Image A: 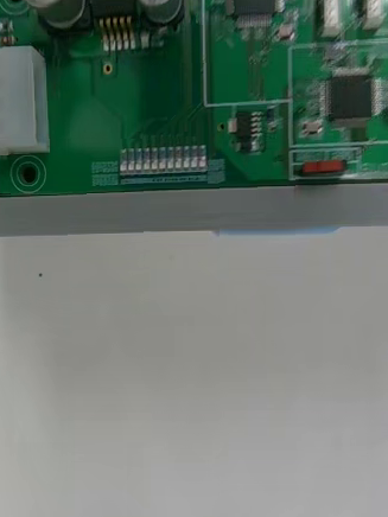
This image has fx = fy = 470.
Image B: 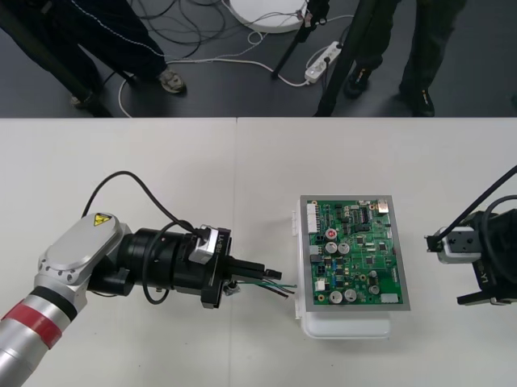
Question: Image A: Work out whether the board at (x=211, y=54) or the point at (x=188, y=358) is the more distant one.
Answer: point at (x=188, y=358)

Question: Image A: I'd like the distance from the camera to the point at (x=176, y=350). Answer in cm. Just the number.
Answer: 26.6

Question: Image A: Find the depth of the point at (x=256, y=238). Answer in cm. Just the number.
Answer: 26.1

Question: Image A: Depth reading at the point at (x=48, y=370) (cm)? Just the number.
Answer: 27.4

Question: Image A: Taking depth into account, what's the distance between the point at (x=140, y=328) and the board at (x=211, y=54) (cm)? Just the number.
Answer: 18.0

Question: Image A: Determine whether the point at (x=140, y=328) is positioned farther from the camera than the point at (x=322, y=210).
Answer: Yes

